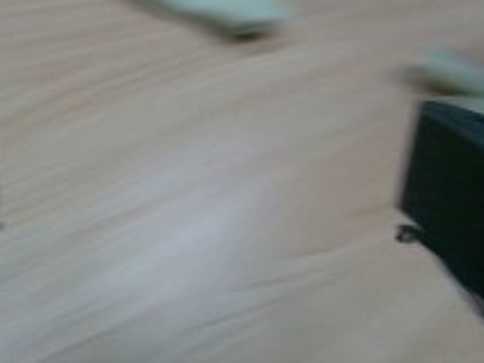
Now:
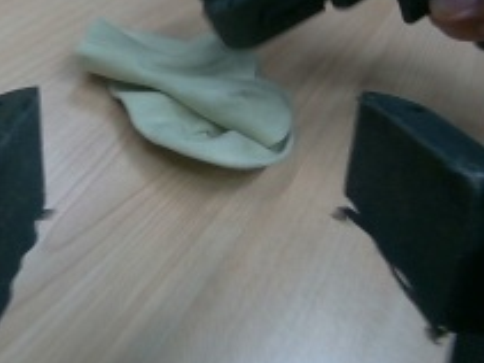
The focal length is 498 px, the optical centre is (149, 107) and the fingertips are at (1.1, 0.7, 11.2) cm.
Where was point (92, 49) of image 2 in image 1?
[439, 62]
